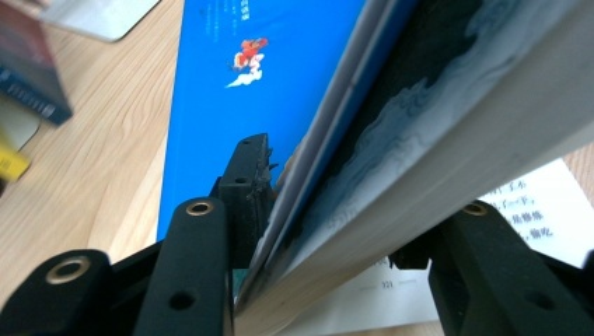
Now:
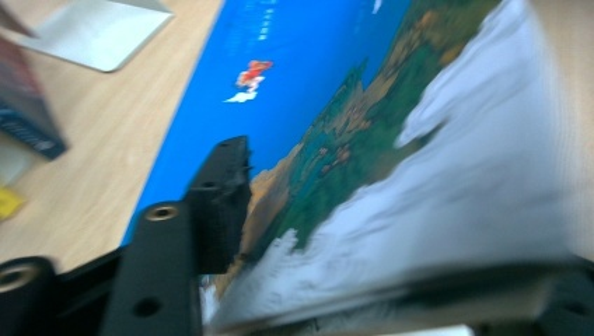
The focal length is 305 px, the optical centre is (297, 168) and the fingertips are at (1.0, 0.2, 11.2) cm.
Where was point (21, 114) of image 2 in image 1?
[24, 78]
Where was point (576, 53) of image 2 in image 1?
out of view
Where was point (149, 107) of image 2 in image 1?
[149, 74]
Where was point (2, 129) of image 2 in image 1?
[4, 93]
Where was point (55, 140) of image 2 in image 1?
[59, 106]
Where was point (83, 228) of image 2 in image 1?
[80, 191]
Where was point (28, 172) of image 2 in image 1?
[36, 138]
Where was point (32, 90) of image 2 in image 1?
[45, 61]
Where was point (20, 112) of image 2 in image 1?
[22, 77]
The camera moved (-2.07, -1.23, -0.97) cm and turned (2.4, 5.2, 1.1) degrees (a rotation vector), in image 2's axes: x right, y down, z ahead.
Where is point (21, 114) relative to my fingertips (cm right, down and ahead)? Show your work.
Same point in image 1: (24, 78)
Lens distortion: small
With the camera's turn undone = (24, 78) rotated by (-2.4, -5.2, -1.1) degrees = (-28, 90)
Shift in x = -28 - 21 = -49 px
Pixels from centre = -28 - 297 = -325 px
Depth = (focal length * move right - pixels from centre * move ahead) / shift = (305 * (-2.07) - (-325) * (-0.97)) / (-49) = (-631.35 - 315.25) / (-49) = -946.6 / (-49) = 19.3 cm
Right of the camera ~ -17.6 cm
Down from the camera ~ -3.5 cm
From the fingertips = (right, down, depth) - fingertips = (-17.6, -3.5, 19.3) - (1.0, 0.2, 11.2) = (-18.6, -3.7, 8.1) cm
Is that point where the fingertips would close? no
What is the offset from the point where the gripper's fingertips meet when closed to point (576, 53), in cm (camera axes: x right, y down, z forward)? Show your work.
Same point in image 1: out of view, so can't triangulate
Estimated depth ~ 20.3 cm
Right of the camera ~ 18.8 cm
Down from the camera ~ -7.7 cm
From the fingertips = (right, down, depth) - fingertips = (18.8, -7.7, 20.3) - (1.0, 0.2, 11.2) = (17.8, -7.9, 9.1) cm
Is that point where the fingertips would close? no
